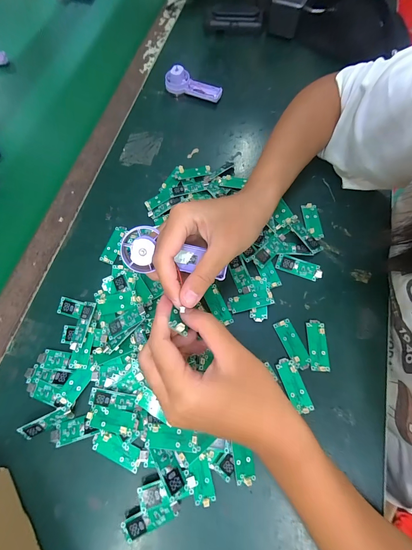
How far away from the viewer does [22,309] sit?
0.290 meters

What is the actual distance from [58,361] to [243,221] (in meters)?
0.242

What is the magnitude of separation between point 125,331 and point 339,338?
23.0 cm

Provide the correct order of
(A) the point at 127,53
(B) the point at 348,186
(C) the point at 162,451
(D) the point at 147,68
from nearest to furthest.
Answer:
1. (C) the point at 162,451
2. (B) the point at 348,186
3. (D) the point at 147,68
4. (A) the point at 127,53

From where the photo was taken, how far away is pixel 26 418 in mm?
259

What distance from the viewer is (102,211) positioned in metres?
0.329

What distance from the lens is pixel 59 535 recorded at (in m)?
0.239

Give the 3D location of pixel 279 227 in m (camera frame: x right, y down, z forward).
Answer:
(0.089, -0.061, 0.320)

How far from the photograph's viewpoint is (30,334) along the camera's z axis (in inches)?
11.12

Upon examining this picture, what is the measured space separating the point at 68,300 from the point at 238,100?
0.392 metres

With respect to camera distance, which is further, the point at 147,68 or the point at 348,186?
the point at 147,68

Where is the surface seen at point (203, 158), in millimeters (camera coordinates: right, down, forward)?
(-5, -171, 358)

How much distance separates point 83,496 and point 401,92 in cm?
47.6

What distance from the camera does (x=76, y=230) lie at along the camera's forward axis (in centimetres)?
32.1

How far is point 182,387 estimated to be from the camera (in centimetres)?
16.7

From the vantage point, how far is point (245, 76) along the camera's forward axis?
40.9cm

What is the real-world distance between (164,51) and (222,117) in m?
0.193

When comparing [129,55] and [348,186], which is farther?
[129,55]

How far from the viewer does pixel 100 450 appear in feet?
0.827

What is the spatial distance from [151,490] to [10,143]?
506 millimetres

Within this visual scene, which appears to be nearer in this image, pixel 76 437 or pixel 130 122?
pixel 76 437

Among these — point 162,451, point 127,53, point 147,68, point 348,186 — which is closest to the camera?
point 162,451

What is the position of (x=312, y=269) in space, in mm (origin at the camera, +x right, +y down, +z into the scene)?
(124, -9, 311)
